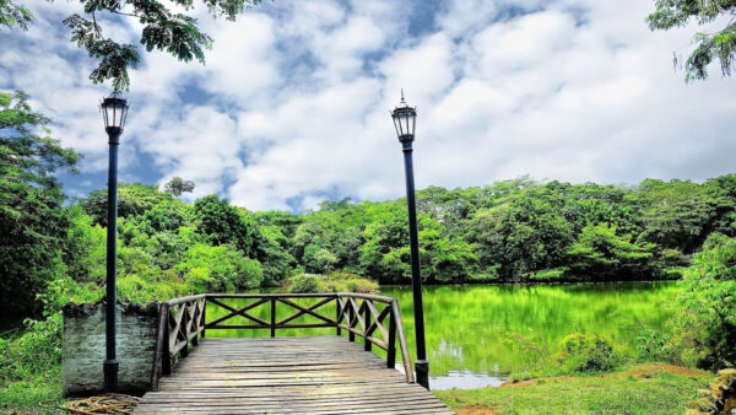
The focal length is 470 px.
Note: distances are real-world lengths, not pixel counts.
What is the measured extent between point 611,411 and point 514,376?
3.31 metres

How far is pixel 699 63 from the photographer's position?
842 cm

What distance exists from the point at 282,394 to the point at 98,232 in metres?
15.4

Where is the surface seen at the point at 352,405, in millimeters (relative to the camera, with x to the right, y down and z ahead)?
(-141, 1828, 4301)

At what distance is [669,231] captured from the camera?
33.5 m

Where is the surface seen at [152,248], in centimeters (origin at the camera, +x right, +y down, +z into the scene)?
(-948, 181, 2053)

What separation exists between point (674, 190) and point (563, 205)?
7.91 m

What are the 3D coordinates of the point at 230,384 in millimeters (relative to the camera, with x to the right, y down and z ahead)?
(-1477, 1897, 4988)

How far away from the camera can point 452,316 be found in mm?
18031

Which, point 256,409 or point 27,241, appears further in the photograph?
point 27,241

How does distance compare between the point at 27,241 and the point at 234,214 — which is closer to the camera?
the point at 27,241

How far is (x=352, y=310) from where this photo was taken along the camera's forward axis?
8.33 m

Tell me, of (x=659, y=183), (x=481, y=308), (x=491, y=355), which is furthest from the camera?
(x=659, y=183)

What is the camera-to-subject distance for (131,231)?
20156 mm

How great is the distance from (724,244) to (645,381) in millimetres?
2932

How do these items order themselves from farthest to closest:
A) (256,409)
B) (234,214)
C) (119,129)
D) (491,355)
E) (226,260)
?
(234,214) > (226,260) > (491,355) > (119,129) > (256,409)

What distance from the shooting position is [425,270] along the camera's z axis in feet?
122

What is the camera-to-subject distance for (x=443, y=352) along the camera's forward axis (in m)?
11.4

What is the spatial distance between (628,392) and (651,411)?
87 centimetres

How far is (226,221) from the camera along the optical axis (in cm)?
3180

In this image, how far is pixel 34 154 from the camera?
552 inches

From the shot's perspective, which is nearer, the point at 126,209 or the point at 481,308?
the point at 481,308

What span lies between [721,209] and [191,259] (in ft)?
116
